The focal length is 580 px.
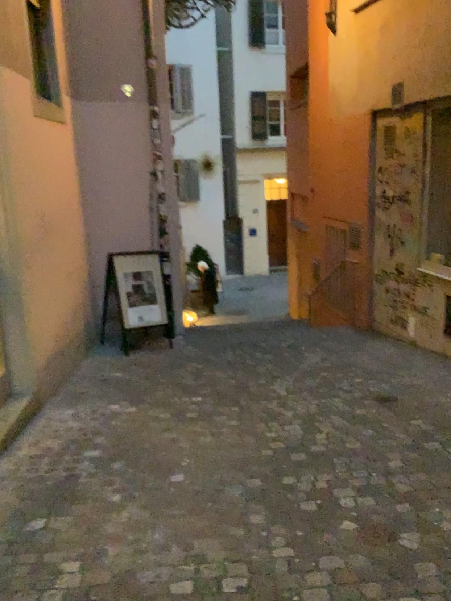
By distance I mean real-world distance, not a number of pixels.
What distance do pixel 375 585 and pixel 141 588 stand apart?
91cm

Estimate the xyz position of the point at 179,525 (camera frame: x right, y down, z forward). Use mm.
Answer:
(-219, 1071, 2770)

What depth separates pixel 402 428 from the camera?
12.7 feet

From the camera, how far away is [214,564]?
8.01 feet

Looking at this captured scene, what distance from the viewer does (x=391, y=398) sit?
14.7ft

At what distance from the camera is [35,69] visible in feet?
15.5

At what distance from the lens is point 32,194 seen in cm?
454

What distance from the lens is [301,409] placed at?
4.41 meters

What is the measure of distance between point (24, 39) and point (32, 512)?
11.5 feet

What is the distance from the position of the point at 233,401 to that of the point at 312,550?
2240 mm

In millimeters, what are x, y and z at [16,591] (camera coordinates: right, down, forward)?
(-829, 1153, 2331)

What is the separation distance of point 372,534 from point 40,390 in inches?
116

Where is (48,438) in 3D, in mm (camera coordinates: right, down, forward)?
(-1211, 951, 4015)

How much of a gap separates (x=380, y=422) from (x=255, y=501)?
138 cm

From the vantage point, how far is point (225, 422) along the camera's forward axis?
13.9 feet

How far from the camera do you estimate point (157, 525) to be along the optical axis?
2.78 metres

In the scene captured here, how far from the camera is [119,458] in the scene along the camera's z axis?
12.0 feet
